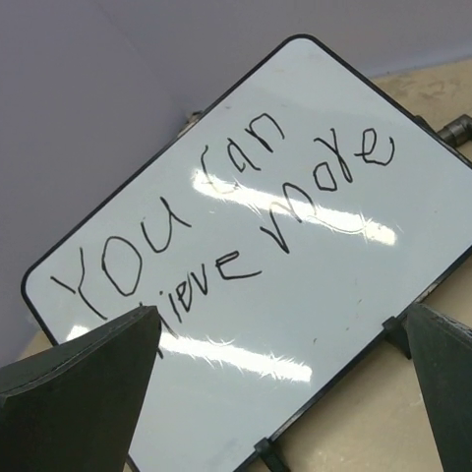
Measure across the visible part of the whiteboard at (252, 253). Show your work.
Actual size ≈ 29.1 cm
Opposite edges: (161, 152), (350, 362)
Apparent size = √((350 − 161)² + (362 − 152)²) = 283 px
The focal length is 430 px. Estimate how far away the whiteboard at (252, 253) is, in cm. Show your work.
Distance from the camera = focal length × actual size ÷ apparent size = 430 × 29.1 ÷ 283 = 44.2 cm
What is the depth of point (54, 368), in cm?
8.2
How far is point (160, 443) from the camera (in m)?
0.382
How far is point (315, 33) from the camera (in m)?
0.710
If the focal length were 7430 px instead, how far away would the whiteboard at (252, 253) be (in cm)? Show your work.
Distance from the camera = focal length × actual size ÷ apparent size = 7430 × 29.1 ÷ 283 = 764.0 cm
